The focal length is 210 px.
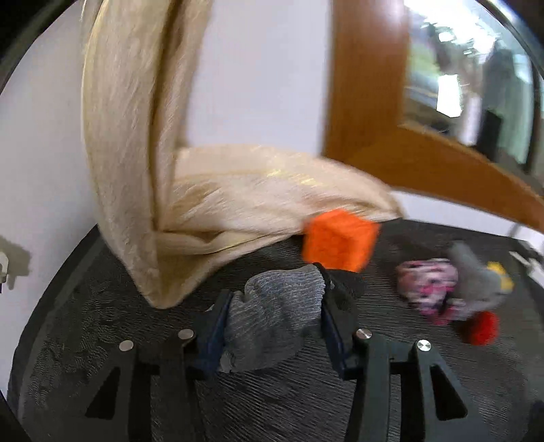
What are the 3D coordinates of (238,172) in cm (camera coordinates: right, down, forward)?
(-4.1, -7.5, 22.5)

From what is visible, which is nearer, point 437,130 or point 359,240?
point 359,240

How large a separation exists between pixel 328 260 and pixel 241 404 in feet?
0.498

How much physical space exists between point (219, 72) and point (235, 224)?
21.7 centimetres

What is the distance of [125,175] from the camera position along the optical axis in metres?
0.093

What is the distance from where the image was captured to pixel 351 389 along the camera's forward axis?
0.122 m

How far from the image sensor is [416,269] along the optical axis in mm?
172

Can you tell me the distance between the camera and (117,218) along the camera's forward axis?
0.099 meters

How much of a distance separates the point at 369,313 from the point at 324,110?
254 millimetres

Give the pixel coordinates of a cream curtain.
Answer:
(136, 136)

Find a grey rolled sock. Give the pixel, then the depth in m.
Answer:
(272, 323), 0.102 m

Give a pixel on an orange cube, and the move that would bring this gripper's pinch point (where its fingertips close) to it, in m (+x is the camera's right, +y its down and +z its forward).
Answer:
[338,240], offset (0.059, -0.034, 0.056)

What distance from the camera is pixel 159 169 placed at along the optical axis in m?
0.163

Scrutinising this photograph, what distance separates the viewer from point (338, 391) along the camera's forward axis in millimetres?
121

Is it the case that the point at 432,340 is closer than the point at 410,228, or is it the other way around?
the point at 432,340

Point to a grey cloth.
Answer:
(476,272)

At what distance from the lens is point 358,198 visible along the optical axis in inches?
10.62

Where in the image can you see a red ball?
[481,328]

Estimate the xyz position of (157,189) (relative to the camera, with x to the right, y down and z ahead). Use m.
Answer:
(-0.111, -0.047, 0.171)

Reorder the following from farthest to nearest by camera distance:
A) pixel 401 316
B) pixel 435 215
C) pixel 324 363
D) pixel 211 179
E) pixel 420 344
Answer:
pixel 435 215 → pixel 211 179 → pixel 401 316 → pixel 324 363 → pixel 420 344

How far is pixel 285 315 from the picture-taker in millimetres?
102

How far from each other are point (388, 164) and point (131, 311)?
382 millimetres
